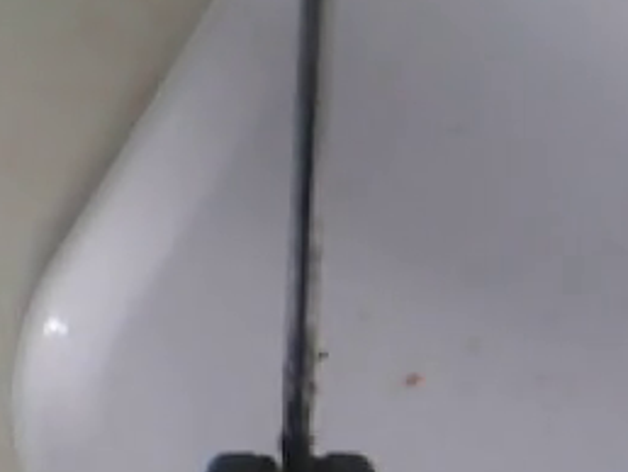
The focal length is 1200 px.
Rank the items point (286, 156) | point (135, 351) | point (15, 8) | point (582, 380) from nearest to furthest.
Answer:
1. point (582, 380)
2. point (286, 156)
3. point (135, 351)
4. point (15, 8)

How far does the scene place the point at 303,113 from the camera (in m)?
0.220

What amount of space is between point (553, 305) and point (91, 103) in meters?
0.127

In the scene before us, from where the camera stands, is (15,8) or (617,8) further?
(15,8)

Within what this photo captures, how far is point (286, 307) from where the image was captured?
216 mm

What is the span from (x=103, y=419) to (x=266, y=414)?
4.7 cm

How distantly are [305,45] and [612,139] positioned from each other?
0.067 metres

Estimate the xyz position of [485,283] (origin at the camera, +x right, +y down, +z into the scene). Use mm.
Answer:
(27, 7, 187)

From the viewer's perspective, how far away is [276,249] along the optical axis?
0.720ft

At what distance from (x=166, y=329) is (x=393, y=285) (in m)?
0.058

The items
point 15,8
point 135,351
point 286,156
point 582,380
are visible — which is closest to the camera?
point 582,380

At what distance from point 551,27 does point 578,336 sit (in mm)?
48

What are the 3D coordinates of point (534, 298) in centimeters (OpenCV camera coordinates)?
(3.3, 0.9, 18.1)

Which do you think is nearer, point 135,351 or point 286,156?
point 286,156

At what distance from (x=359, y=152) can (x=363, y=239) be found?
1.6 cm

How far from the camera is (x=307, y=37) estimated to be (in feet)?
0.724

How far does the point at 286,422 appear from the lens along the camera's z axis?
21.2 cm

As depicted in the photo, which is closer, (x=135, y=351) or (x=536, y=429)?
(x=536, y=429)

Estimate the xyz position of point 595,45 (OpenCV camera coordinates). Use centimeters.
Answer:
(4.2, -2.9, 18.0)

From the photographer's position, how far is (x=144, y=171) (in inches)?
9.55

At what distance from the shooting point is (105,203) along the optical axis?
0.814ft

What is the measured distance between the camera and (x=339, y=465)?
11.3 cm

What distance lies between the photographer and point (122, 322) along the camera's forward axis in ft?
0.809
